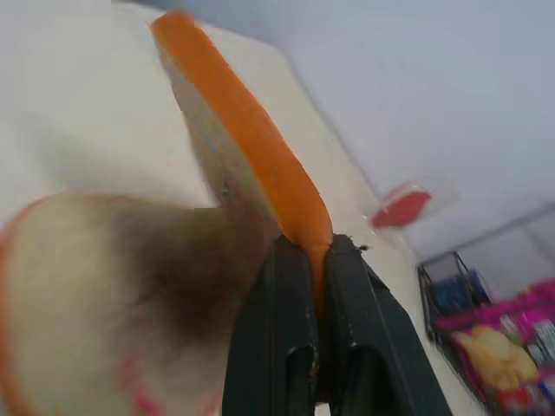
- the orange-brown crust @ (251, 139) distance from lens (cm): 8.4
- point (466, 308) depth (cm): 49.1
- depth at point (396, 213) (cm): 51.2
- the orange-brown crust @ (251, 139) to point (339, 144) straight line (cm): 58.9
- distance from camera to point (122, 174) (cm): 18.1
